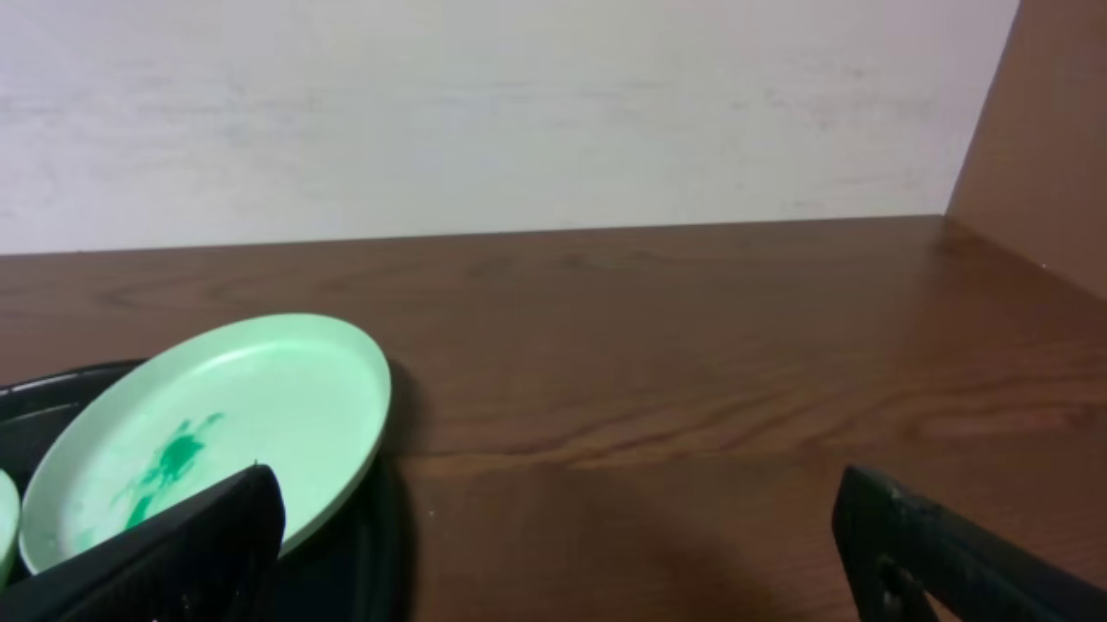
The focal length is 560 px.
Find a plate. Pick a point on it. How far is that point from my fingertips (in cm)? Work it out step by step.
Where the fingertips would meet: pixel (547, 514), depth ≈ 9.5 cm
Plate: pixel (267, 391), depth ≈ 34.2 cm
Ahead = object depth − fingertip depth = 34.2 − 9.5 = 24.7 cm
Right of the fingertips ≈ -17.2 cm
Down from the fingertips ≈ 1.6 cm
Straight-line distance = √(ahead² + right² + down²) = √(24.7² + (-17.2)² + 1.6²) = 30.1 cm
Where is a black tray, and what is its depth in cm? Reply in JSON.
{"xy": [339, 577], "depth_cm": 24.8}
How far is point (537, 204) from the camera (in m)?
0.601
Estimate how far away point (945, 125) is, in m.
0.605
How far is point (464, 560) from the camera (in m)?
0.268
